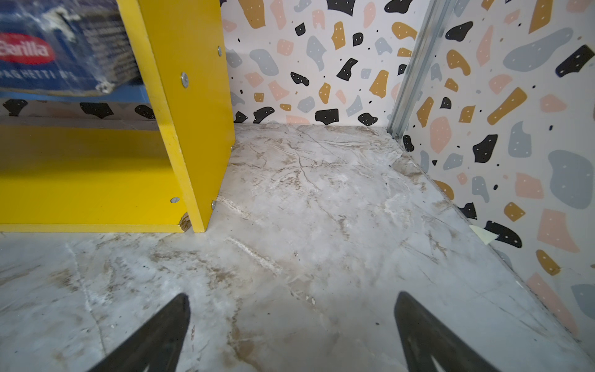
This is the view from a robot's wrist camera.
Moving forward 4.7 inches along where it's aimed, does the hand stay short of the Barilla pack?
no
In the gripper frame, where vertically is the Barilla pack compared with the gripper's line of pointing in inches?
up 3.9 inches
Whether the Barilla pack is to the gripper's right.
no
